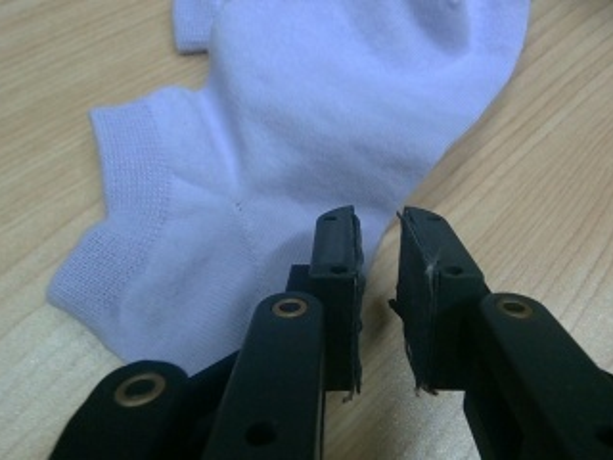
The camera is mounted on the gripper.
The ribbed cuff at [119, 206] closer than pixel [487, 50]? Yes or no?
yes
What's the z-distance of pixel [353, 357] from the camera? I need it in m. Leave out the unit.
0.079
How far apart are pixel [115, 229] and the ribbed cuff at [119, 206] in real space, point to point? I need it in m. Leave out the unit.
0.006
Could you estimate how far pixel [481, 422] is from the camera? I need it in m. Leave out the unit.
0.067
Please report the distance between the lens and pixel [156, 367]. I need it in m. Leave out the unit.
0.065
Okay, pixel [41, 48] versus pixel [343, 215]: which one's closer to the camera?
pixel [343, 215]
What's the distance to pixel [115, 229] from the camera position? I need it in m. Leave out the unit.
0.102
